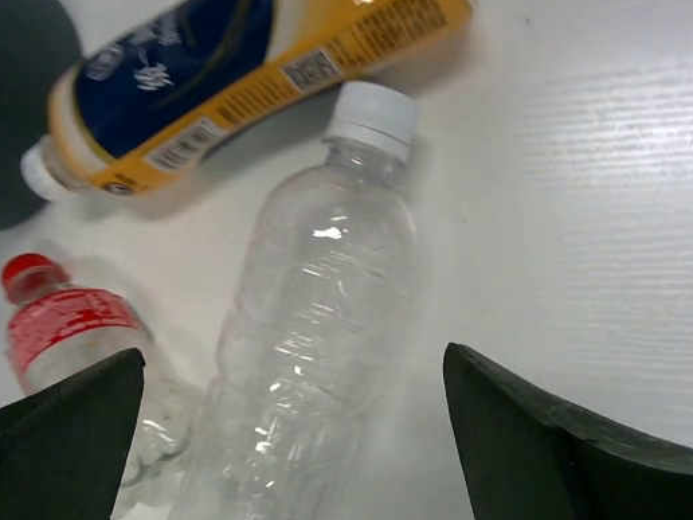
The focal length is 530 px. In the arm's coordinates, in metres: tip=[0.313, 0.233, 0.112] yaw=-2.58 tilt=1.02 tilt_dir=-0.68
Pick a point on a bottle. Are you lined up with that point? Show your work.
Bottle: pixel (310, 337)
Where the gripper would land if lowered vertically: (357, 352)
Gap right in the picture ≈ -0.009 m
Gap up in the picture ≈ 0.006 m
Picture right, in the arm's axes = (cos(yaw), sin(yaw)) = (cos(-2.58), sin(-2.58)) = (-0.846, -0.533)
Picture up, in the arm's axes = (-sin(yaw), cos(yaw)) = (0.533, -0.846)
Move = gap right × picture right + gap up × picture up = -0.009 × (-0.846, -0.533) + 0.006 × (0.533, -0.846) = (0.011, 0.000) m
Goal = tip + move = (0.313, 0.233) + (0.011, 0.000) = (0.324, 0.233) m
Distance to move = √(0.011² + 0.000²) = 0.011 m
Lined up (within 0.02 m)? 0.011 < 0.02, so yes
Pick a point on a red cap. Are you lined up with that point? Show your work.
Red cap: pixel (20, 264)
Where the gripper would land if lowered vertically: (357, 352)
Gap right in the picture ≈ -0.203 m
Gap up in the picture ≈ 0.047 m
Picture right, in the arm's axes = (cos(yaw), sin(yaw)) = (cos(-2.58), sin(-2.58)) = (-0.846, -0.533)
Picture up, in the arm's axes = (-sin(yaw), cos(yaw)) = (0.533, -0.846)
Move = gap right × picture right + gap up × picture up = -0.203 × (-0.846, -0.533) + 0.047 × (0.533, -0.846) = (0.197, 0.068) m
Goal = tip + move = (0.313, 0.233) + (0.197, 0.068) = (0.510, 0.301) m
Distance to move = √(0.197² + 0.068²) = 0.208 m
Lined up (within 0.02 m)? 0.208 ≥ 0.02, so no
